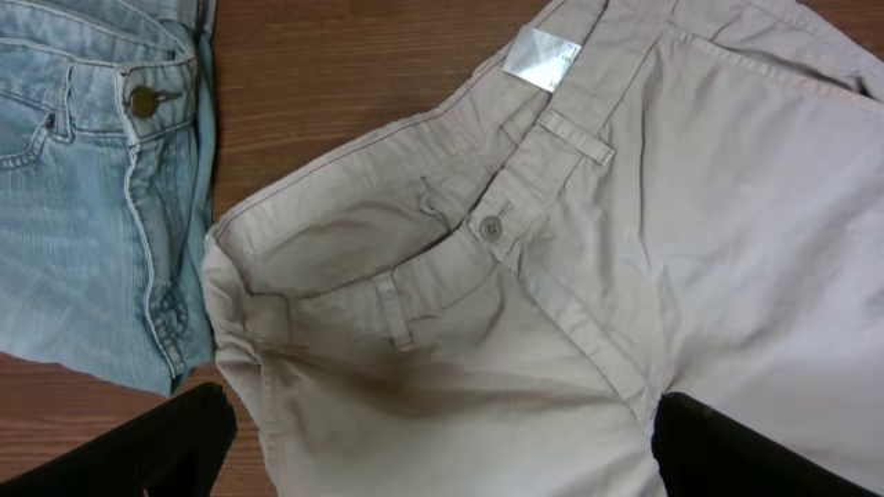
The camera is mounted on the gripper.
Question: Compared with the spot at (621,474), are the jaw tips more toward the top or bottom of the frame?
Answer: top

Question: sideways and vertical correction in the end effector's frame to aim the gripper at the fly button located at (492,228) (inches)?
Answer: 1.4 inches to the right / 2.2 inches down

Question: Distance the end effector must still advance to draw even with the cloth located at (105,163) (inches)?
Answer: 7.3 inches

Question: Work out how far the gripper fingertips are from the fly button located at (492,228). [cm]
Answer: 23.4 centimetres

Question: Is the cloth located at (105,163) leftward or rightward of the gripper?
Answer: left

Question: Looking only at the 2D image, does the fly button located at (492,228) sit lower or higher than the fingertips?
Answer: higher

